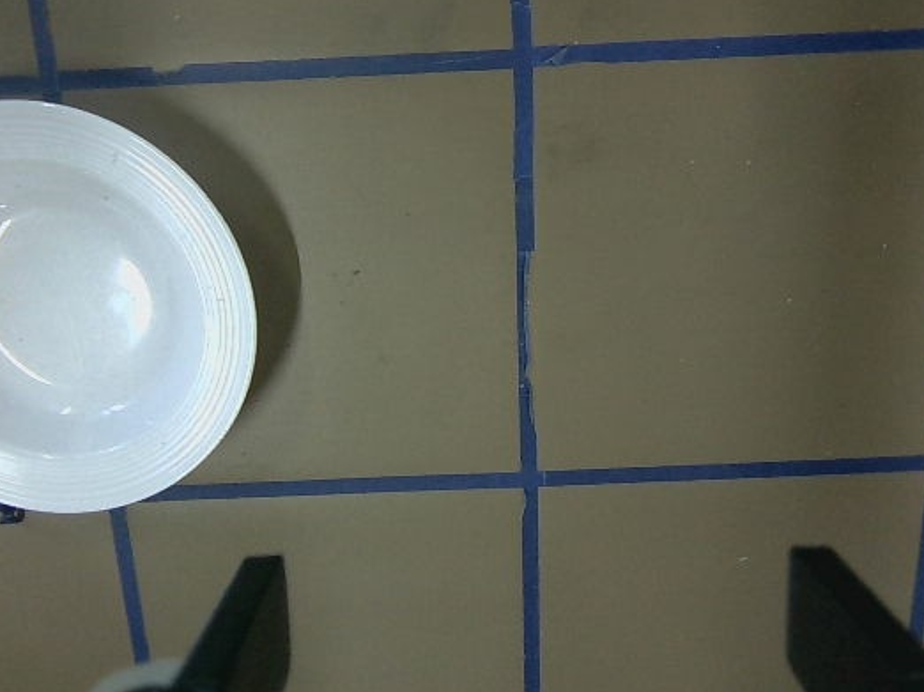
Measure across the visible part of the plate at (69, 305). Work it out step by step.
Real size ≈ 21.7 cm
Edges: (78, 110), (78, 512)
Size in the image = 512 - 110 = 402 px
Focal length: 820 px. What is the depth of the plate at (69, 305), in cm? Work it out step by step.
Distance = focal length · real size / size in the image = 820 · 21.7 / 402 = 44.3 cm
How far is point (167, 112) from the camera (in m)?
0.431
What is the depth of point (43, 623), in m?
0.510
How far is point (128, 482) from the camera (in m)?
0.449
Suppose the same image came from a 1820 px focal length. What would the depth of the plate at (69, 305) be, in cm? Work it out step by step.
Distance = focal length · real size / size in the image = 1820 · 21.7 / 402 = 98.2 cm
